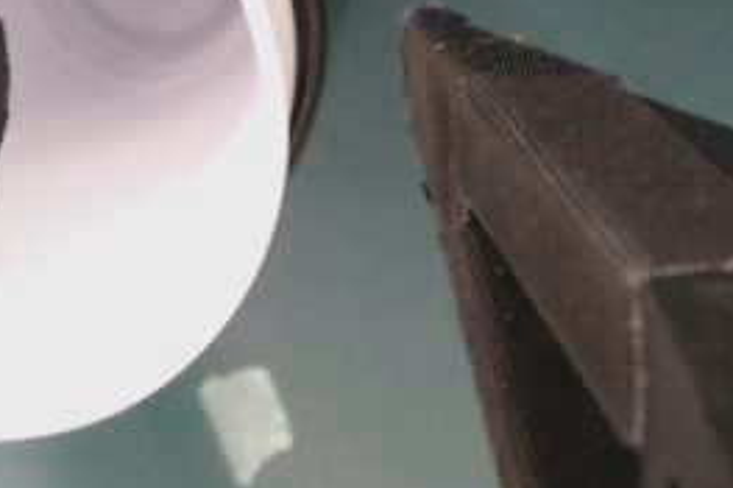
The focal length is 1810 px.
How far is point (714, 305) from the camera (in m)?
0.09
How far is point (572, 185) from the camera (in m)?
0.11
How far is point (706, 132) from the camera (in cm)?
11.9
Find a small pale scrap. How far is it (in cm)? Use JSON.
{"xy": [243, 405], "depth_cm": 29.5}
